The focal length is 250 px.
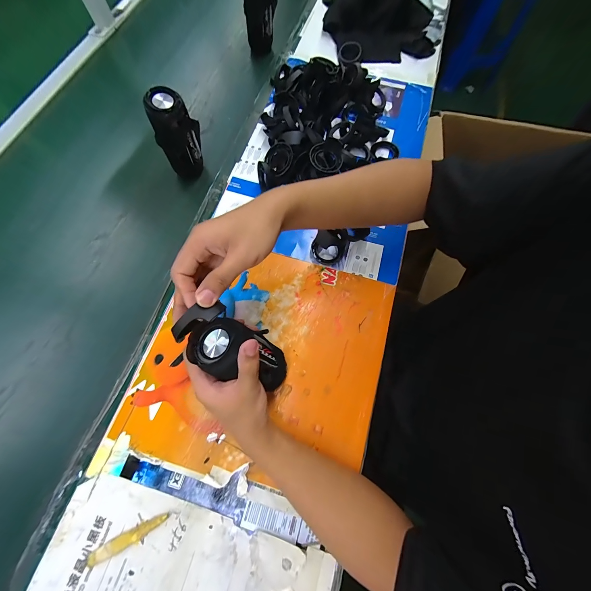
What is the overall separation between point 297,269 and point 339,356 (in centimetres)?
17.2

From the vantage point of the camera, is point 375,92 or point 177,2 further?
point 177,2

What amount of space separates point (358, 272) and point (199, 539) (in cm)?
46.0

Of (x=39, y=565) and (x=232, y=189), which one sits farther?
(x=232, y=189)

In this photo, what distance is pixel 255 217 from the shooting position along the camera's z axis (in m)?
0.267

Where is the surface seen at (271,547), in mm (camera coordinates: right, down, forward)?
(-32, 333, 336)

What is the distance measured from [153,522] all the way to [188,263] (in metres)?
0.355

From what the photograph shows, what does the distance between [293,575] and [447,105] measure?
8.076 ft

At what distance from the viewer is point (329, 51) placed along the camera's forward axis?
27.51 inches

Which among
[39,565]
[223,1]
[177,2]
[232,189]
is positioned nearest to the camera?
[39,565]

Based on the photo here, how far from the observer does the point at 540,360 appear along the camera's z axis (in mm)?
306

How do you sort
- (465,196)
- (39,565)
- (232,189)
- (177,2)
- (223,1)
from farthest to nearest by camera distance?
1. (223,1)
2. (177,2)
3. (232,189)
4. (39,565)
5. (465,196)

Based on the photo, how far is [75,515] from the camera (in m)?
0.345

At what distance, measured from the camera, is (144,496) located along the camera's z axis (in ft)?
1.162

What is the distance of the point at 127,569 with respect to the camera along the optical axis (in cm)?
33.0

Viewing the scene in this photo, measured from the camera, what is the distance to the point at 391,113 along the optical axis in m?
0.600

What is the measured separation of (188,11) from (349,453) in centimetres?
144.3

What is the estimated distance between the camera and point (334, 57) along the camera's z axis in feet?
2.271

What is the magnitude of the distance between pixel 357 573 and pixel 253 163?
673mm

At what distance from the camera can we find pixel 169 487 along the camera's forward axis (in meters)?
0.358

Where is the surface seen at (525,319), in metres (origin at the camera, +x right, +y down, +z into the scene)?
(0.280, 0.029, 0.309)

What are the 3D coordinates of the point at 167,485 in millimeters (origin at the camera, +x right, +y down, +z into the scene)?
(-181, 268, 359)

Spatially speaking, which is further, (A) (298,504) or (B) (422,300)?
(B) (422,300)
